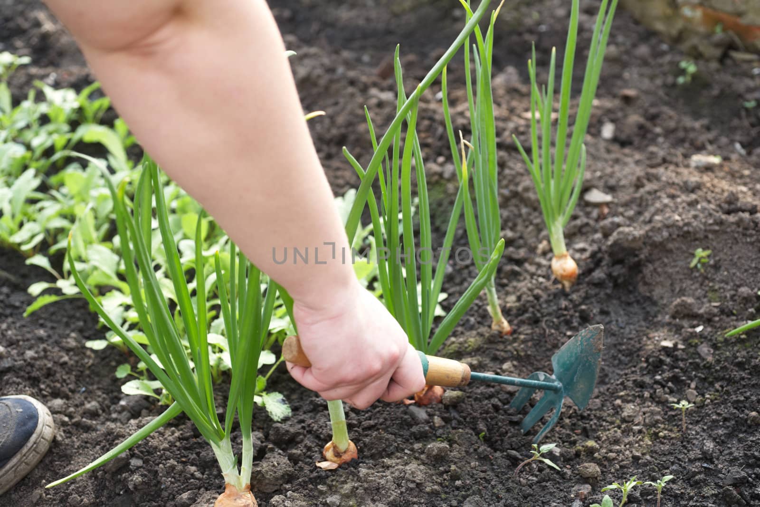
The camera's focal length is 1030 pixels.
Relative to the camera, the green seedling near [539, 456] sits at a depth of 29 in.
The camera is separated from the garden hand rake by 29 in.
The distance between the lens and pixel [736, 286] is 34 in.
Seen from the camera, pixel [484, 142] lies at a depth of 30 in.
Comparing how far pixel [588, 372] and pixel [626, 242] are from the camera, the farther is pixel [626, 242].
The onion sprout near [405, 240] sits 29 in from the camera.
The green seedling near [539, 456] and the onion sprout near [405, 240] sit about 7 in from each other.
